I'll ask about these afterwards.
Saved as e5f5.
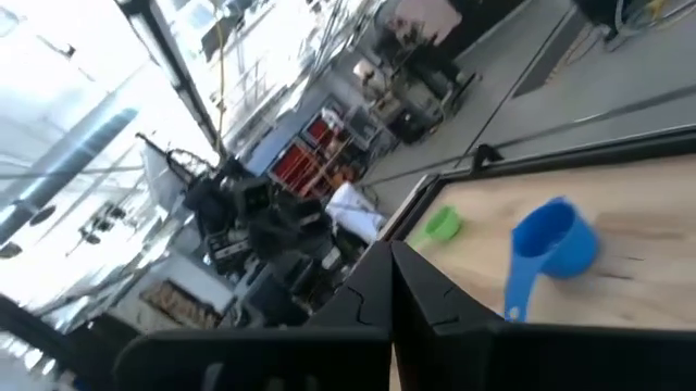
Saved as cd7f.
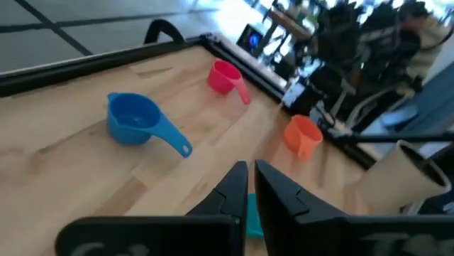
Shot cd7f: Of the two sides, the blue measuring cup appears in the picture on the left.
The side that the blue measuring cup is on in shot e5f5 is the right.
